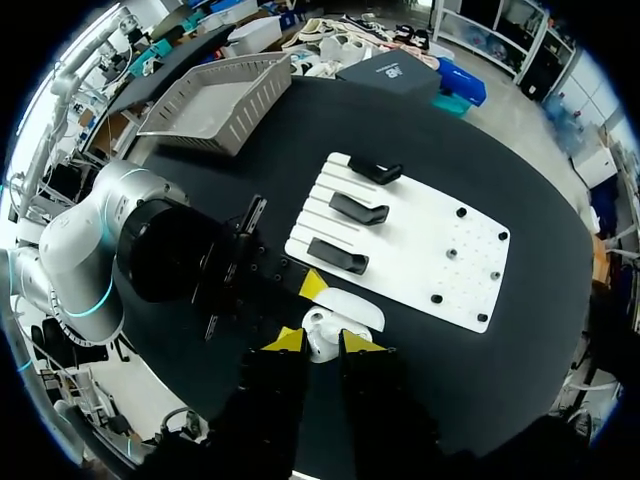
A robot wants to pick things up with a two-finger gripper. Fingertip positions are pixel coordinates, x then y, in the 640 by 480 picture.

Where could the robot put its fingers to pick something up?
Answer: [[351, 229], [363, 199]]

